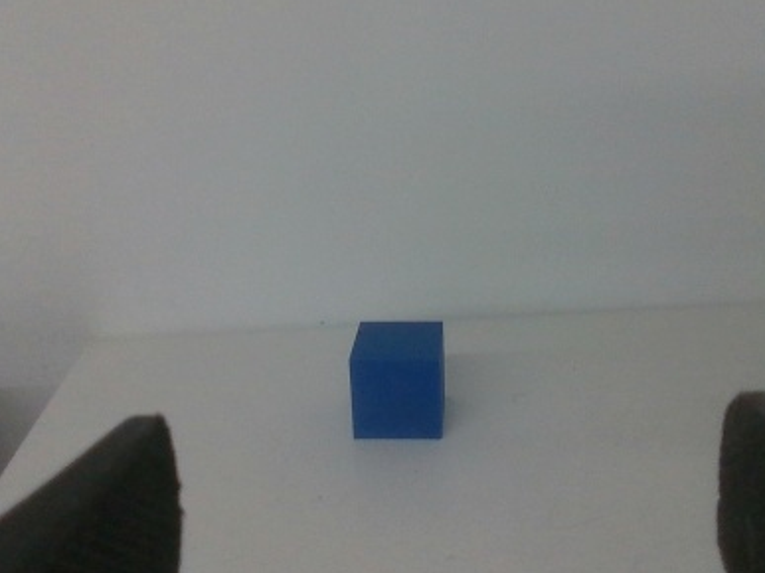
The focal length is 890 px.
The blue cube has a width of 2 in.
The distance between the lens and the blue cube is 20 in.
